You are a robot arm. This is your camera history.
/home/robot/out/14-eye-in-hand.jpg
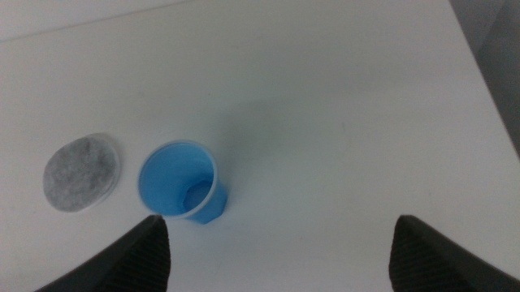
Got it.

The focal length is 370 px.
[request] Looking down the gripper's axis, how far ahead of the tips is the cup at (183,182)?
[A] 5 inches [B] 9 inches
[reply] B
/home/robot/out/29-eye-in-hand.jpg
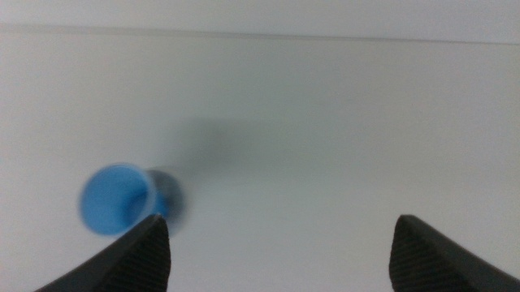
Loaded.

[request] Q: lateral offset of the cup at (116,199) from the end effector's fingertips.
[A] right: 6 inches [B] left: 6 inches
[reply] B
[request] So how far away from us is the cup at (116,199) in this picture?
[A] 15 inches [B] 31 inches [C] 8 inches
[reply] A
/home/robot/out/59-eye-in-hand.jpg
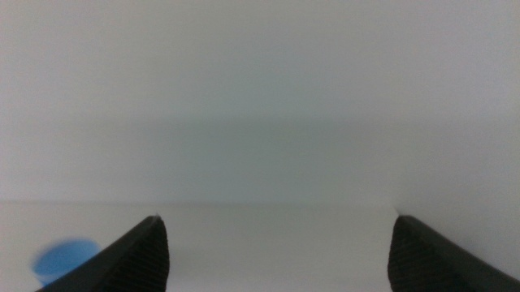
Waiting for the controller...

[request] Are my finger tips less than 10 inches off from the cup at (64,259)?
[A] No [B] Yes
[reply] A
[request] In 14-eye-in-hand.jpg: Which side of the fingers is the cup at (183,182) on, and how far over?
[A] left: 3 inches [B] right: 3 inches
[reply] A
